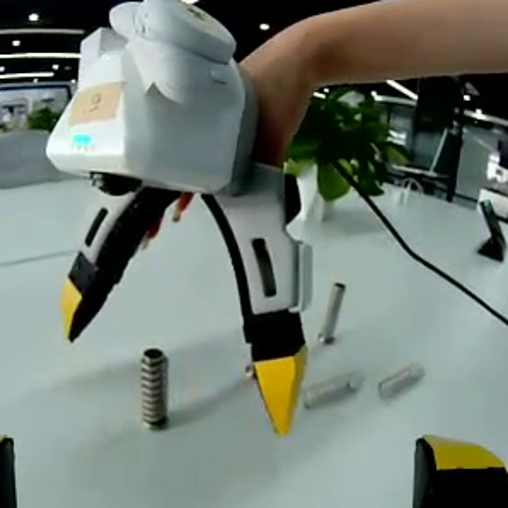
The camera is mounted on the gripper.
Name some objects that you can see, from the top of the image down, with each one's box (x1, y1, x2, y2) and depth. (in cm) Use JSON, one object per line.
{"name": "black display screen", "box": [414, 77, 464, 133], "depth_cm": 141.6}
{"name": "green potted plant", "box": [286, 87, 407, 220], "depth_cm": 60.0}
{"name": "black smartphone", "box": [477, 199, 506, 261], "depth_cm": 69.7}
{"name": "silver metal cylinder", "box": [317, 283, 346, 344], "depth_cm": 32.4}
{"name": "silver metal cylinder", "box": [140, 348, 169, 430], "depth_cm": 20.1}
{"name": "silver metal cylinder", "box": [378, 363, 424, 401], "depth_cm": 25.8}
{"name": "silver metal cylinder", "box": [303, 372, 365, 409], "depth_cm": 24.6}

